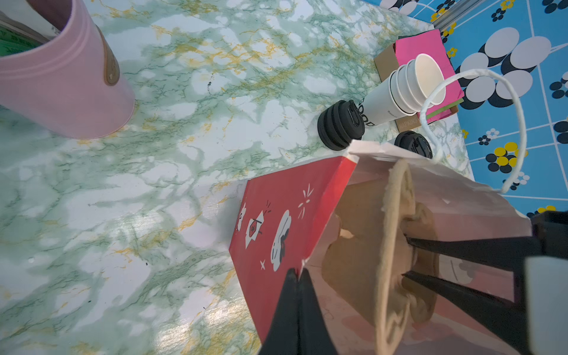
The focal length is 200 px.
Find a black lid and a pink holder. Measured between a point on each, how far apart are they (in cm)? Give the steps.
Black lid: at (411, 141), depth ≈ 34.8 cm
Pink holder: at (64, 85), depth ≈ 17.1 cm
Difference across the image ≈ 40.2 cm
Depth difference = 34.8 − 17.1 = 17.7 cm
Distance = √(difference across the image² + depth difference²) = √(40.2² + 17.7²) = 43.9 cm
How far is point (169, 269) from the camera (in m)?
0.274
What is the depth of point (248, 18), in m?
0.390
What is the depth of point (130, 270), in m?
0.256
